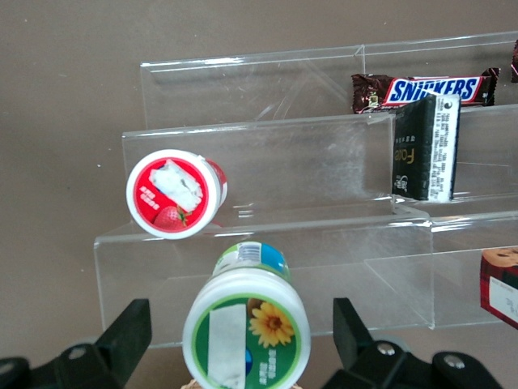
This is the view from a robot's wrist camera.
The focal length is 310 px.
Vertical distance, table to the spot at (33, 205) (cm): 0.0
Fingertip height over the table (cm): 20.6
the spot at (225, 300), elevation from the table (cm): 23.2
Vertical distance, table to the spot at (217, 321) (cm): 23.3
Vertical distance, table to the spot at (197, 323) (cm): 23.3
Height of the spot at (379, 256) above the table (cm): 14.8
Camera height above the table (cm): 35.7
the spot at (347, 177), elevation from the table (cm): 7.9
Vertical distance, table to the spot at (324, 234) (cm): 14.8
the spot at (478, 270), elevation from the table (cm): 14.7
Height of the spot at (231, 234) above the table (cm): 14.7
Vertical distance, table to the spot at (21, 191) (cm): 0.0
